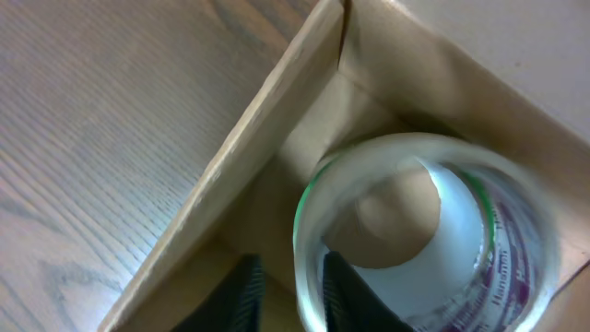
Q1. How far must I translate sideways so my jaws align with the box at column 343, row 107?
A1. 30 millimeters to the right

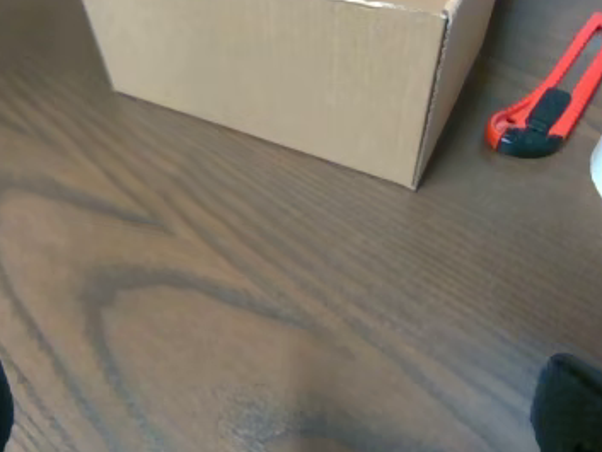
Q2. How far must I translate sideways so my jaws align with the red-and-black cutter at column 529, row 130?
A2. 133 millimeters to the right

